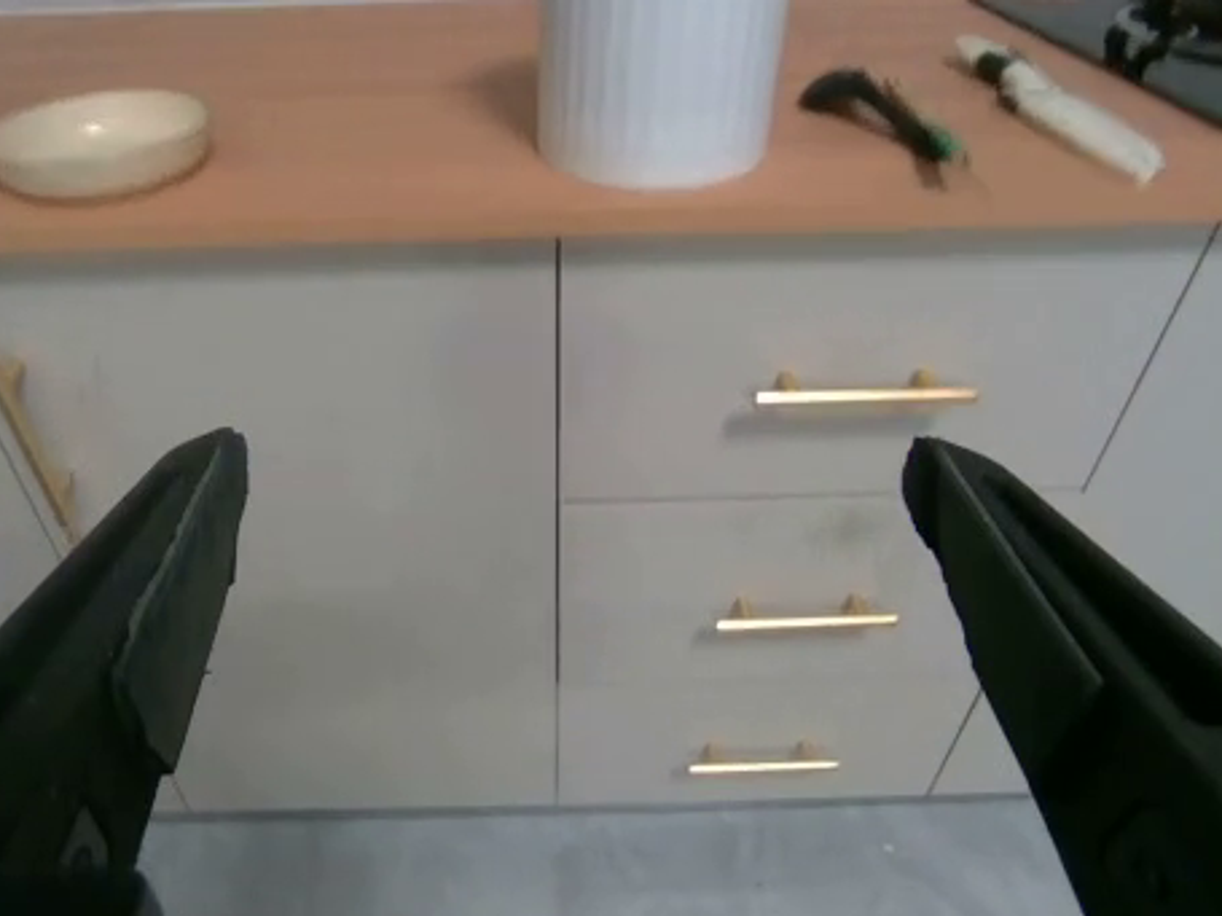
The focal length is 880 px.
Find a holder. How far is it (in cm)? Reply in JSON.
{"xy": [662, 79], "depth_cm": 45.8}
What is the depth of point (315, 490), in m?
0.634
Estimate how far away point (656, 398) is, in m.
0.583
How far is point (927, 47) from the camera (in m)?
0.724
